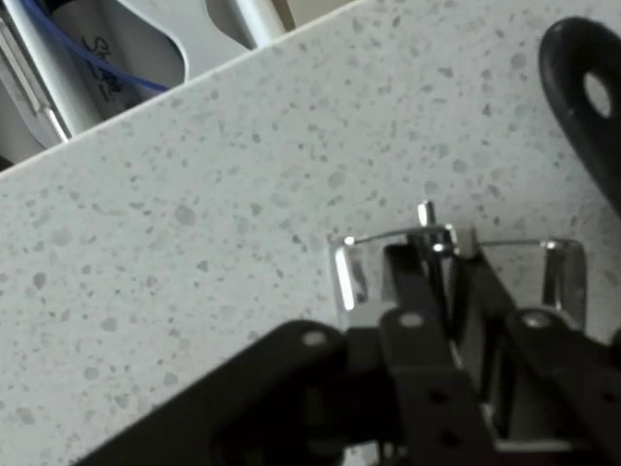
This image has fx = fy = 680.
Estimate, in the real 3D scene, the distance from the spot at pixel (386, 105) to the spot at pixel (430, 170). Give it in inches. Answer in JSON. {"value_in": 0.8}
3 inches — is the spot at pixel (386, 105) closer than that to the camera? Answer in JSON. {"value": false}
In this image, is the spot at pixel (40, 423) over 5 inches away from the camera? Answer in JSON. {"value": true}
From where this photo was taken, how far away is the spot at pixel (410, 115) (inches)? Answer in JSON. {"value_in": 7.2}
Looking at this photo, what's the depth of the spot at pixel (430, 170) (inches)? Answer in JSON. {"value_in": 7.2}
Work out how far the spot at pixel (597, 165) is from the spot at pixel (40, 423). Give it in inches. Answer in JSON. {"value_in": 6.2}
